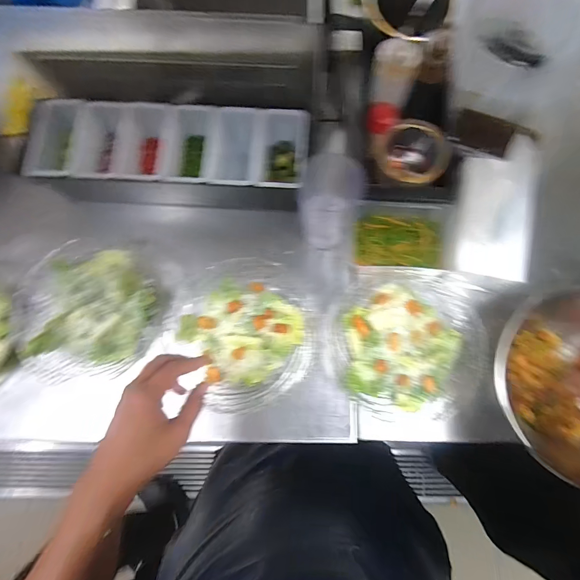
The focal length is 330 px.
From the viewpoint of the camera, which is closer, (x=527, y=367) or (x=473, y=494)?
(x=527, y=367)

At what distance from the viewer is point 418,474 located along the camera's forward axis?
1.30 metres

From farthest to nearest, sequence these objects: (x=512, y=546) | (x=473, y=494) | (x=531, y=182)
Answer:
(x=473, y=494) > (x=512, y=546) > (x=531, y=182)

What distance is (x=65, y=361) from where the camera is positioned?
0.56m

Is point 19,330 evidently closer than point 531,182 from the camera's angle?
No

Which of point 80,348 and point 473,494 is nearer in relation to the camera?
point 80,348

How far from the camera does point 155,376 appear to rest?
0.36m

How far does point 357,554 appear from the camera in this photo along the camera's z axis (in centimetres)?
33.7

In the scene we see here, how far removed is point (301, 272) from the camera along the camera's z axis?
0.61 metres

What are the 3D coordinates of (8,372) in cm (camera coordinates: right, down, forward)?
(-47.1, 14.0, 57.8)

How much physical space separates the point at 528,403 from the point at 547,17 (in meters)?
0.69

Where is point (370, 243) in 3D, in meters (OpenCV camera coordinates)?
(0.139, -0.079, 0.561)

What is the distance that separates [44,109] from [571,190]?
3.427 feet

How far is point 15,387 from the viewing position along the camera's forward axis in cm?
62.6

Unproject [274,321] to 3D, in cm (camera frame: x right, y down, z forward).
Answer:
(-2.4, 5.1, 52.9)

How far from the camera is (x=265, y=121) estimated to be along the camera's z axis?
1.888ft

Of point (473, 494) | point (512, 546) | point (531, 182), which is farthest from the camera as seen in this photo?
point (473, 494)

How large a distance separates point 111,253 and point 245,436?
379mm

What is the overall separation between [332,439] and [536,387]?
33.7 centimetres

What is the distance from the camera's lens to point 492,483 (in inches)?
24.52

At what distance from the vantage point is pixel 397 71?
0.52m

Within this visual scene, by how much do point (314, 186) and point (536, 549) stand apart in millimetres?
734

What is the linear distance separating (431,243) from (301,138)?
0.28 m
